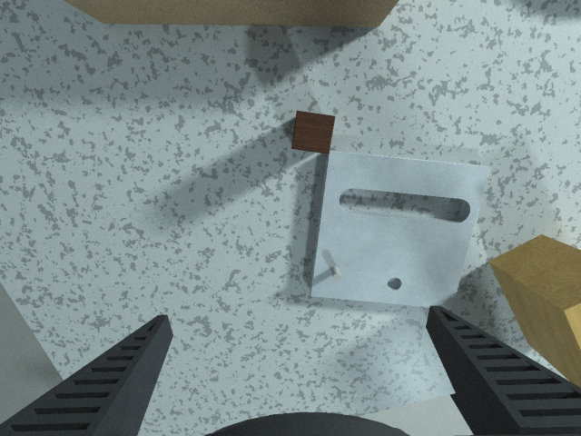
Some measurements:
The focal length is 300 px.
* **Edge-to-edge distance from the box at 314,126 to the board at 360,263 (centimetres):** 0.6
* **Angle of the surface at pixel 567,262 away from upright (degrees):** 0
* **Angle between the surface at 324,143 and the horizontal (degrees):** 1
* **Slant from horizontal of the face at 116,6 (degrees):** 90
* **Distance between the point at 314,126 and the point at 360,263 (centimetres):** 16.0
